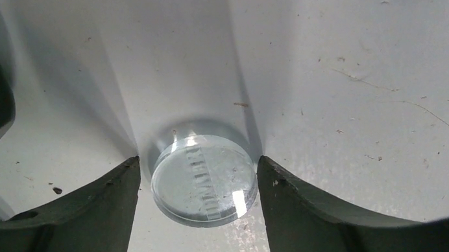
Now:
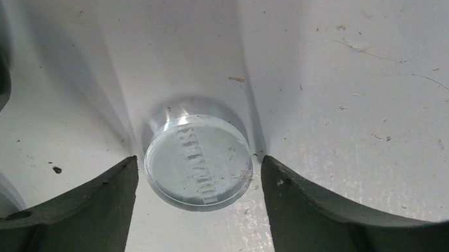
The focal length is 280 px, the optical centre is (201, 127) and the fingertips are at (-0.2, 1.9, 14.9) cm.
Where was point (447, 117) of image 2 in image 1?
[432, 139]
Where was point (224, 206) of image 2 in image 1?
[227, 222]
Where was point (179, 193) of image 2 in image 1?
[183, 210]
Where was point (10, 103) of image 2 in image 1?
[13, 126]
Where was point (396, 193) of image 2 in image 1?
[384, 207]
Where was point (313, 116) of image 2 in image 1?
[312, 138]
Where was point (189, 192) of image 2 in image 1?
[193, 209]
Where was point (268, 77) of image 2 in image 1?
[272, 102]
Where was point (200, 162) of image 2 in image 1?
[206, 180]
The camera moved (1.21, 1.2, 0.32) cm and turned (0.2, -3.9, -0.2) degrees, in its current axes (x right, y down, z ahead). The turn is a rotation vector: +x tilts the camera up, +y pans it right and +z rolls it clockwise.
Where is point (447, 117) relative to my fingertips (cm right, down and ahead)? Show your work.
Same point in image 1: (432, 139)
Lens distortion: small
Corrected for the turn = (432, 139) rotated by (-0.2, 3.9, 0.2) degrees = (466, 142)
Parallax in y = 142 - 117 = 25 px
Pixels from centre = 142 - 127 = 15 px
Depth = (focal length * move down - pixels from centre * move ahead) / parallax = (280 * 1.2 - 15 * 0.32) / 25 = (336 - 4.8) / 25 = 331.2 / 25 = 13.2 cm
Right of the camera: about 11.8 cm
Down from the camera: about -0.5 cm
From the fingertips = (right, down, depth) - fingertips = (11.8, -0.5, 13.2) - (-0.2, 1.9, 14.9) = (12.0, -2.4, -1.7) cm
Between the fingers? no
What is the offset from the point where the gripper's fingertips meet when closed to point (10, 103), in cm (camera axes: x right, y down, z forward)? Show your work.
Same point in image 1: (13, 126)
Lens distortion: small
Corrected for the turn = (13, 126) rotated by (-0.2, 3.9, 0.2) degrees = (39, 126)
Parallax in x = 39 - 10 = 29 px
Pixels from centre = 39 - 201 = -162 px
Depth = (focal length * move right - pixels from centre * move ahead) / parallax = (280 * 1.21 - (-162) * 0.32) / 29 = (338.8 - (-51.84)) / 29 = 390.64 / 29 = 13.5 cm
Right of the camera = (x - centre x) * depth / focal length = (10 - 201) * 13.5 / 280 = -9.2 cm
Down from the camera = (y - centre y) * depth / focal length = (103 - 127) * 13.5 / 280 = -1.2 cm
From the fingertips = (right, down, depth) - fingertips = (-9.2, -1.2, 13.5) - (-0.2, 1.9, 14.9) = (-9.0, -3.1, -1.4) cm
Between the fingers? no
